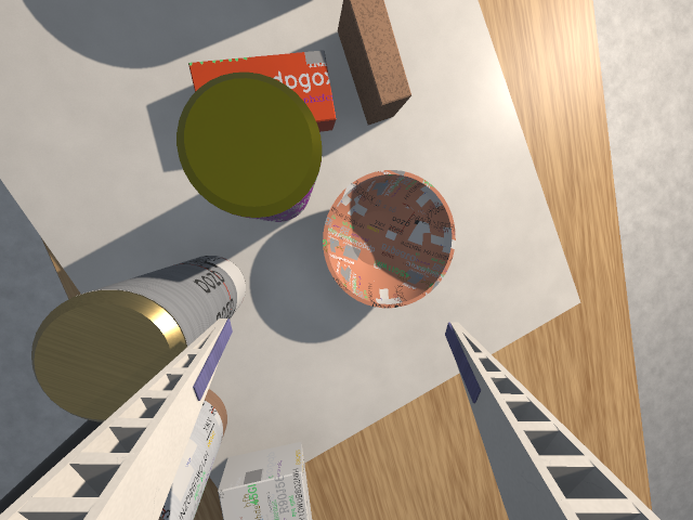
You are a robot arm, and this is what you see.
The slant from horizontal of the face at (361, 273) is 44°.
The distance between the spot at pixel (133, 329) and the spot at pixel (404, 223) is 20.4 cm.
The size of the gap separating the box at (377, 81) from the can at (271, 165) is 6.7 cm.
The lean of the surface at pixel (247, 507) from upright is 90°.
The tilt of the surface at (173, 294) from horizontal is 90°.
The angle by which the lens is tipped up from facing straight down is 12°.
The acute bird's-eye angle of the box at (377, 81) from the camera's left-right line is 70°.
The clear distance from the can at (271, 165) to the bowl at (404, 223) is 1.6 cm.
